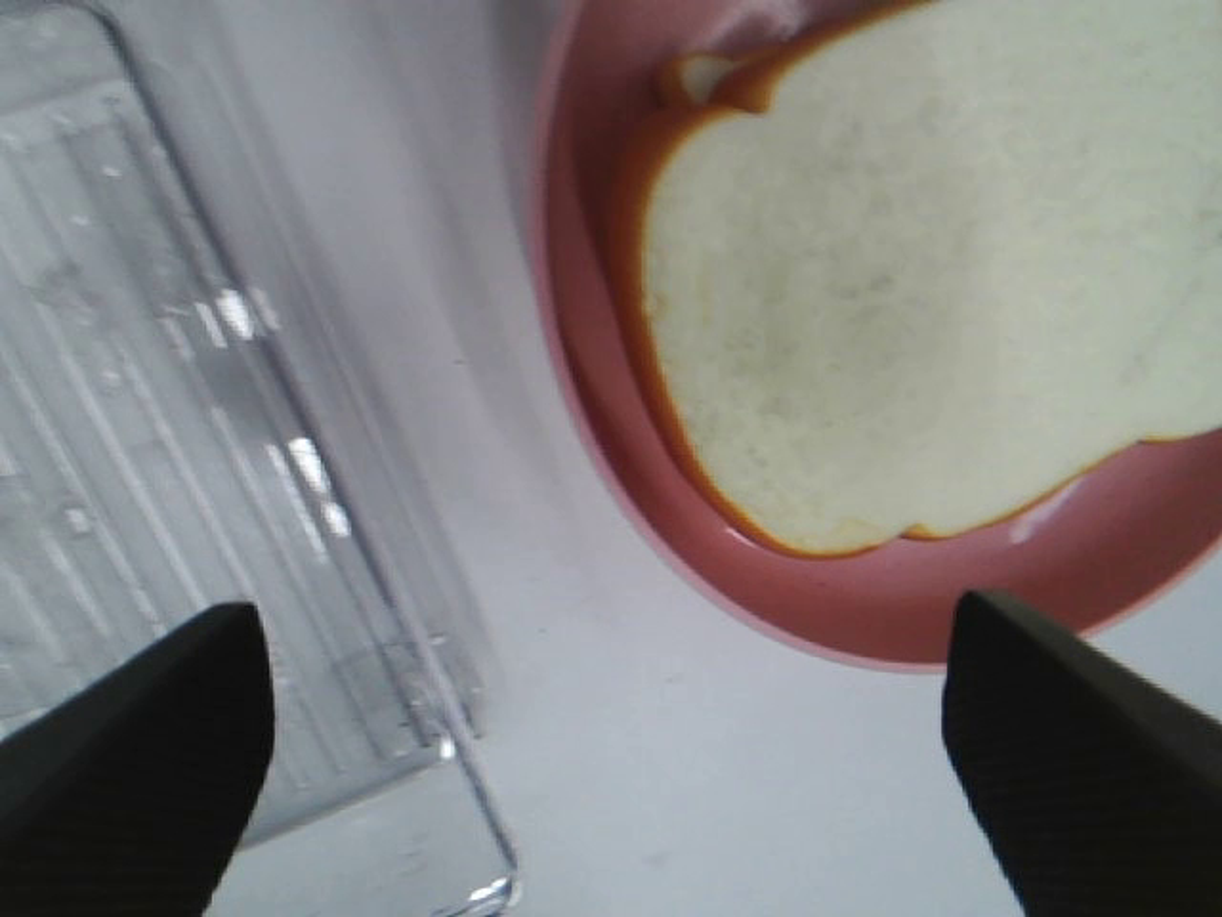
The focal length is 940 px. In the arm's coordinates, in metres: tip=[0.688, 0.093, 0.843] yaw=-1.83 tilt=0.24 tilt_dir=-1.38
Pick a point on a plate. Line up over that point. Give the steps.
Plate: pixel (1127, 530)
Going straight down, the gripper lands at: (499, 430)
Error right in the picture ≈ 0.164 m
Error up in the picture ≈ -0.028 m
Picture right, in the arm's axes = (cos(yaw), sin(yaw)) = (cos(-1.83), sin(-1.83)) = (-0.256, -0.967)
Picture up, in the arm's axes = (-sin(yaw), cos(yaw)) = (0.967, -0.256)
Move = error right × picture right + error up × picture up = 0.164 × (-0.256, -0.967) + (-0.028) × (0.967, -0.256) = (-0.069, -0.151) m
Goal = tip + move = (0.688, 0.093) + (-0.069, -0.151) = (0.619, -0.058) m
Distance to move = √((-0.069)² + (-0.151)²) = 0.166 m
Already lined up (within 0.02 m)? 0.166 ≥ 0.02, so no
